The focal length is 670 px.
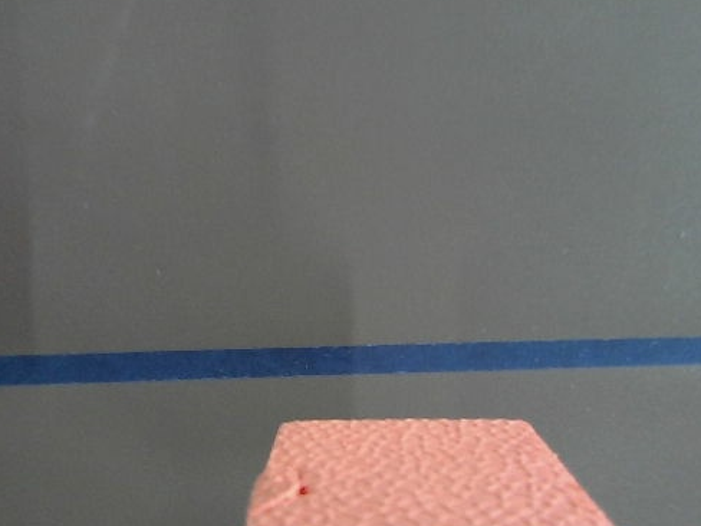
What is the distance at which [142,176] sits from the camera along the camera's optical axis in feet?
0.728

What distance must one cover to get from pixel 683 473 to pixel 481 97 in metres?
0.150

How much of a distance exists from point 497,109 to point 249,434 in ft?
0.456

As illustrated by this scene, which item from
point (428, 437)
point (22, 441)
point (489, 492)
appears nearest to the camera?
point (489, 492)

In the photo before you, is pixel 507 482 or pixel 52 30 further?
pixel 52 30

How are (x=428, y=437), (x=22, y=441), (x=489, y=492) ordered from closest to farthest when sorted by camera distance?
(x=489, y=492) < (x=428, y=437) < (x=22, y=441)

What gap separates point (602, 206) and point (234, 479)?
156 millimetres

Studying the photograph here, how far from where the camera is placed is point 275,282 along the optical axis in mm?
225

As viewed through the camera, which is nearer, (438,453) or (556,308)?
(438,453)

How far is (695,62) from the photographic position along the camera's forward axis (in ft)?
0.767

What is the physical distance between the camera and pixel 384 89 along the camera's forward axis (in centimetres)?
22.7

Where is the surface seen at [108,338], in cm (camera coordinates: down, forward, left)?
(2.5, 22.1, 7.9)

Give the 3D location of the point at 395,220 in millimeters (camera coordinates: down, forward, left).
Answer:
(-14, 227, -15)

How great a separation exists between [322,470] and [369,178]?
0.412 ft

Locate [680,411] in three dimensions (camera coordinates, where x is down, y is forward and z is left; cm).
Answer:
(5.2, 23.4, -11.6)

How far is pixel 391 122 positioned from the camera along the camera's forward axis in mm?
227

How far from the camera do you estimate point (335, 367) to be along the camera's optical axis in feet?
0.742

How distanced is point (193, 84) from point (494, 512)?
0.561ft

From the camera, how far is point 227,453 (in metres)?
0.224

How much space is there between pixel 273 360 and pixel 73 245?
2.97 inches

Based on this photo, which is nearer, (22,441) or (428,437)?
(428,437)

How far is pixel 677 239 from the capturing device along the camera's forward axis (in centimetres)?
23.4

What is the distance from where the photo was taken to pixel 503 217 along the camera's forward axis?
230 mm
